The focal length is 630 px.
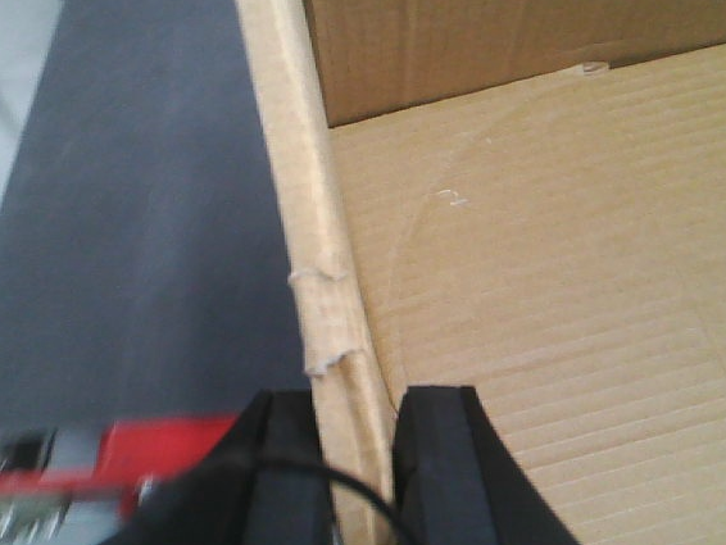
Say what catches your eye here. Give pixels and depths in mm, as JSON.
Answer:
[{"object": "carton", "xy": [574, 290], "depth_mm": 293}]

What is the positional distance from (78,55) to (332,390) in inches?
30.42

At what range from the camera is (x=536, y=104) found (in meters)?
0.330

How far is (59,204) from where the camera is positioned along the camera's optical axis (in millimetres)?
618

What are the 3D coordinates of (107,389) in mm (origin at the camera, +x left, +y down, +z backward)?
(204, 93, -511)

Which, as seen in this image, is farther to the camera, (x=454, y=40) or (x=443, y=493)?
(x=454, y=40)

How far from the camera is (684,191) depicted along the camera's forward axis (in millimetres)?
311

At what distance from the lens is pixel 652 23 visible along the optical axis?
0.316 m

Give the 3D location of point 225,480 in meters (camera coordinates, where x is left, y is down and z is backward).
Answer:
(0.017, 0.026, -0.080)

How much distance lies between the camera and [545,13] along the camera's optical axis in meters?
0.288

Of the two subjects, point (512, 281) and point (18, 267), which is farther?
point (18, 267)

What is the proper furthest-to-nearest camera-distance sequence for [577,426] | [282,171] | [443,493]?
1. [577,426]
2. [282,171]
3. [443,493]

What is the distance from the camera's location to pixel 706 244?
0.988 ft

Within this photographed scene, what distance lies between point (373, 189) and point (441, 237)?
0.136ft

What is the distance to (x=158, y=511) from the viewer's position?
7.3 cm

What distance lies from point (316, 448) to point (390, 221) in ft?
0.722

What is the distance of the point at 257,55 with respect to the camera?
0.109 m

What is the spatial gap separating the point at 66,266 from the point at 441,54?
428 mm
